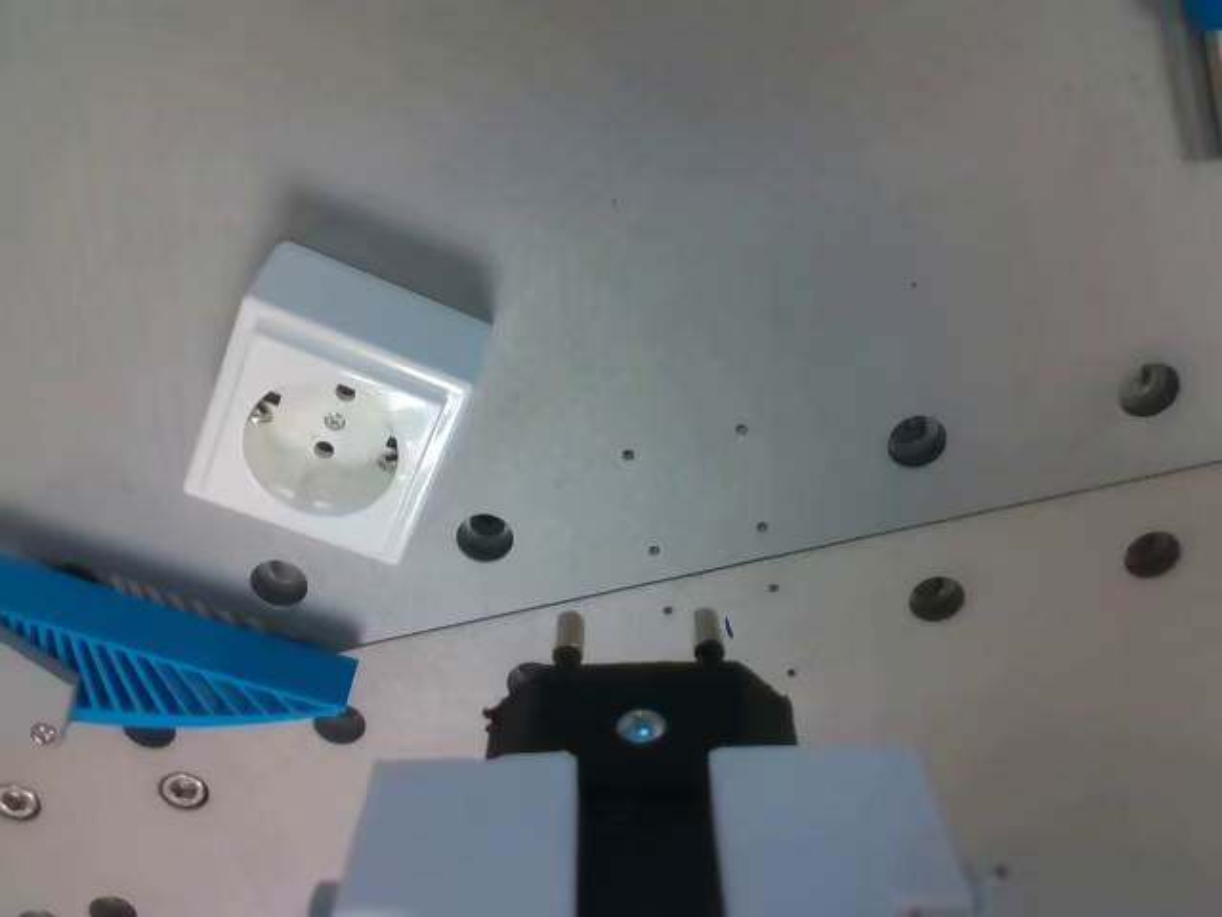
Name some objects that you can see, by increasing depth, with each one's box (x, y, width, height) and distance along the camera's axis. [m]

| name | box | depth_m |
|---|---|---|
| white power socket | [185, 243, 306, 321] | 0.314 |
| blue plastic bracket | [0, 558, 357, 170] | 0.354 |

